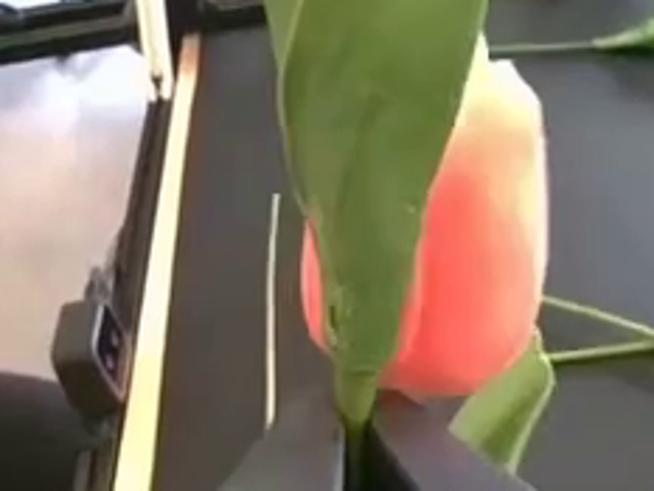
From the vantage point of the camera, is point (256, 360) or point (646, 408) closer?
point (646, 408)

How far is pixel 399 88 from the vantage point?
94 millimetres

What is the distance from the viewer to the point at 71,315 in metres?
0.499

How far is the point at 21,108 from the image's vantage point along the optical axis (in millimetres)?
2484

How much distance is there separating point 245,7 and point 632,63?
1.122ft

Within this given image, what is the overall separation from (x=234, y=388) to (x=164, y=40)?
375 mm

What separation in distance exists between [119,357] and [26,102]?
2160 millimetres

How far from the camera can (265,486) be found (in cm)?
7.6

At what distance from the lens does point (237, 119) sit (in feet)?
2.389

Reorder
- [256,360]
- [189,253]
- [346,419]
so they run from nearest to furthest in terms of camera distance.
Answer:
[346,419]
[256,360]
[189,253]

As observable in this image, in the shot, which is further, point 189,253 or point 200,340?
point 189,253

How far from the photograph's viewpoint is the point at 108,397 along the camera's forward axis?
1.611 ft

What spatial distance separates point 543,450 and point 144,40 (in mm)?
495

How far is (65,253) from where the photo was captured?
1.952 m

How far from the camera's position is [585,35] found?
744 mm

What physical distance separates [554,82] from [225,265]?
0.294 meters

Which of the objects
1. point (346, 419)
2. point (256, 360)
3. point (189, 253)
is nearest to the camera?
point (346, 419)

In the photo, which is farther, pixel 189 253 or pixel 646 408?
pixel 189 253

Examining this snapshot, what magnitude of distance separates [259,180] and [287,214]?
0.050 meters

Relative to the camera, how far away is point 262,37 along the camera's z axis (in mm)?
823

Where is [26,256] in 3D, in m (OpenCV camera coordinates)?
(-0.661, 0.025, 1.964)

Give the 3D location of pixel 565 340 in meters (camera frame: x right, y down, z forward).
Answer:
(0.130, 0.053, 0.505)

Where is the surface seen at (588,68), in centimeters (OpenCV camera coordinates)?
(19.7, -13.4, 70.8)
